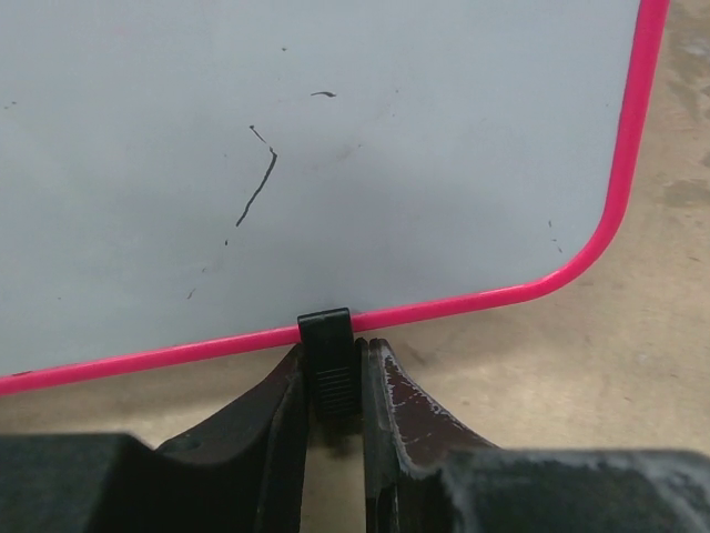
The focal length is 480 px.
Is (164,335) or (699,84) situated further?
(699,84)

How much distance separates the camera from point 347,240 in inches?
4.38

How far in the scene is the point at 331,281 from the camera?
11.7 centimetres

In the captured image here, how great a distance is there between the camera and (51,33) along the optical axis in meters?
0.083

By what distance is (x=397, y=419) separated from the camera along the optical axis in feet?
0.278

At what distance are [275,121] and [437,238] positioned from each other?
0.151ft

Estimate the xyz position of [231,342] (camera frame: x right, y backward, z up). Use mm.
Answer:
(-32, -124, -20)

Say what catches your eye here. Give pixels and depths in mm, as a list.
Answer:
- whiteboard (113, 167): 96 mm

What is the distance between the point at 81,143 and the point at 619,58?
10.8 cm

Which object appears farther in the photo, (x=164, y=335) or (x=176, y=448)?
(x=164, y=335)

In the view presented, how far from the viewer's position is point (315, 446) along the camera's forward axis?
13.9 centimetres

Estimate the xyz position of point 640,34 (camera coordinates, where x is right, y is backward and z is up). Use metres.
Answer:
(0.057, -0.093, 0.046)

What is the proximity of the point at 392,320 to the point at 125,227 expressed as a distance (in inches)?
2.65

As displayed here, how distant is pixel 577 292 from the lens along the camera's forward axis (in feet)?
0.529

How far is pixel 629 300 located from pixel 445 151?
0.331ft

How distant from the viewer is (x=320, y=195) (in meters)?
0.104

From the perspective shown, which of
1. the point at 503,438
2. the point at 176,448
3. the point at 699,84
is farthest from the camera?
the point at 699,84

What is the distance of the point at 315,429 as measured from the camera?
14.1 cm
